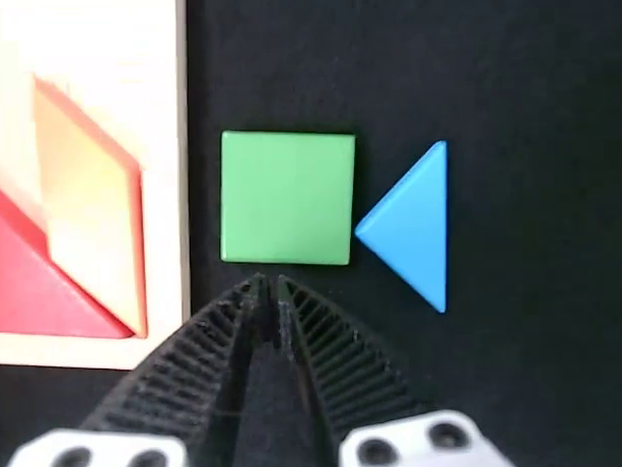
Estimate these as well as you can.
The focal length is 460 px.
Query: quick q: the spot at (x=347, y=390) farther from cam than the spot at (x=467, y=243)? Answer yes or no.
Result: No
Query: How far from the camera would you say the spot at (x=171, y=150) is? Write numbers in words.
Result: Five inches
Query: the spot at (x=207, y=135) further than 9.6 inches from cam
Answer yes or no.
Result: No
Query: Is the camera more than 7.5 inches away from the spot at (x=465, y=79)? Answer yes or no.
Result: No
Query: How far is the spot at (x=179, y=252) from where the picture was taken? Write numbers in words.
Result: Five inches
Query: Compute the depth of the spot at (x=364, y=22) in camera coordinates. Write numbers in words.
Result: Five inches
